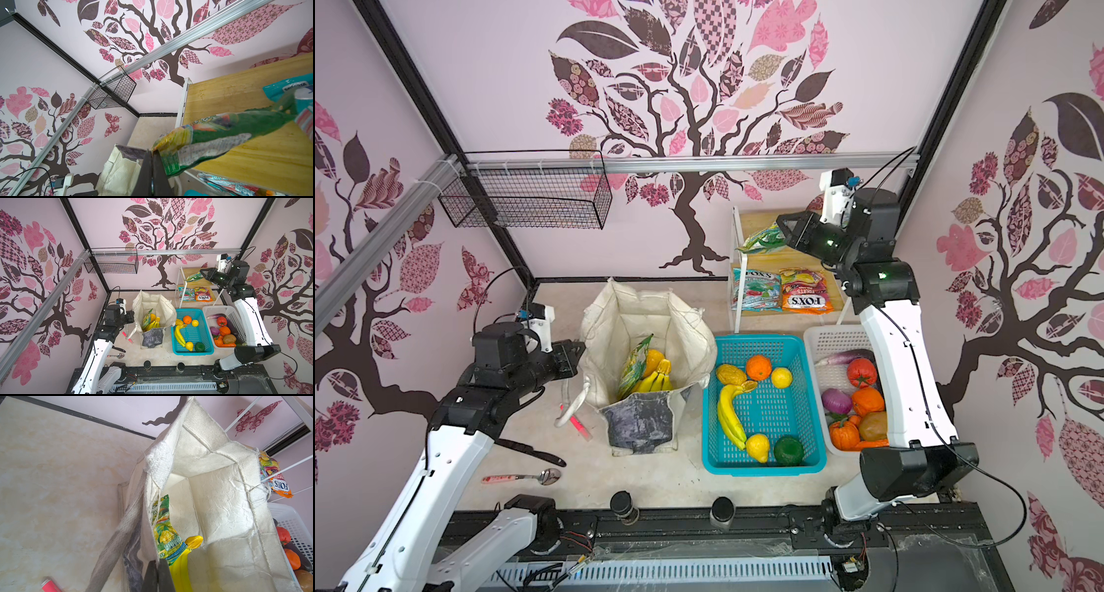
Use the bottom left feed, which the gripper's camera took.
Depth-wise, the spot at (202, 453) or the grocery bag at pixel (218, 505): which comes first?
The spot at (202, 453).

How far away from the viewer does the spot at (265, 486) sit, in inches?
Approx. 9.2 in.

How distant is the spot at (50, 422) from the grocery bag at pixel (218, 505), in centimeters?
Approx. 53.1 cm.

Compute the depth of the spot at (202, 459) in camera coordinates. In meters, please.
Approx. 0.214 m.

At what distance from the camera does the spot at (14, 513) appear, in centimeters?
Approx. 27.3 cm.

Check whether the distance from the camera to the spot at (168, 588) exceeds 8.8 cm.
No.

